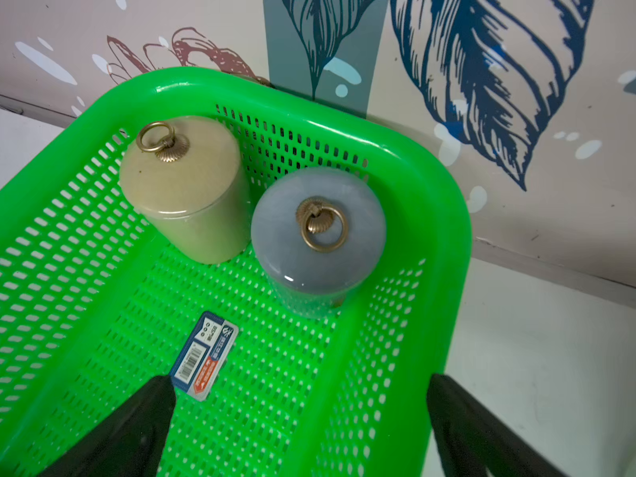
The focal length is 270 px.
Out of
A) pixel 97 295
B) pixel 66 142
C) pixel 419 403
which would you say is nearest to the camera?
pixel 419 403

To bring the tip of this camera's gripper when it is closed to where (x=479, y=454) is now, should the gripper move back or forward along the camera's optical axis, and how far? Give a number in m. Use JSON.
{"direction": "back", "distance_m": 0.023}

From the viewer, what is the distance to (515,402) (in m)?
0.21

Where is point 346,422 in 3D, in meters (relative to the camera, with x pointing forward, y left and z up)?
(0.162, -0.016, -0.102)

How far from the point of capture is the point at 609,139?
195 mm

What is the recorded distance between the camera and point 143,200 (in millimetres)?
157

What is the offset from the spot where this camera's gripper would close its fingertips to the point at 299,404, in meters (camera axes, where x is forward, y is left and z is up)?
(0.103, 0.008, -0.064)

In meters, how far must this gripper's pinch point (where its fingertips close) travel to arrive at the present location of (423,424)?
0.06

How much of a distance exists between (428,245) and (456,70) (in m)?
0.11

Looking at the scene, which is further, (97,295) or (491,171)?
(491,171)

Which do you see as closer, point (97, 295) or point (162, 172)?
point (162, 172)

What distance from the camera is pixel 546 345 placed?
22.8 centimetres

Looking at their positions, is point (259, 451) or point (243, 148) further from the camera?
point (243, 148)

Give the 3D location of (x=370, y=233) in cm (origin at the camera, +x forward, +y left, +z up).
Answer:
(15.3, -2.9, 0.3)

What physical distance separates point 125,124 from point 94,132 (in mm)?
21

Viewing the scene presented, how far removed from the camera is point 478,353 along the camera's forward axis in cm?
22.3

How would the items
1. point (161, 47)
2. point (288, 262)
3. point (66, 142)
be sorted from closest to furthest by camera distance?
point (288, 262)
point (66, 142)
point (161, 47)

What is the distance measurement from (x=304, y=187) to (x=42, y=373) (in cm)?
23.3

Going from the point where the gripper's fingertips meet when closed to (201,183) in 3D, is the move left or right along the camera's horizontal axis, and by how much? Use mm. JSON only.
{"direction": "left", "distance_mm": 67}

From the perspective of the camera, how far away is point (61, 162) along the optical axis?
16.4 cm

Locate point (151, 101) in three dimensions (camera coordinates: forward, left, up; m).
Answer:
(0.194, 0.128, 0.098)

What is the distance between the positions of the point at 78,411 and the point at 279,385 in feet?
0.50

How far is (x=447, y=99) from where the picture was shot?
0.659ft

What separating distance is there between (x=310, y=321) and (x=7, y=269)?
0.20m

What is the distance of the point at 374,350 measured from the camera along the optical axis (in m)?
0.17

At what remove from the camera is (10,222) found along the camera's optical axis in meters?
0.15

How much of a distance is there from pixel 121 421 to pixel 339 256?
0.11 metres
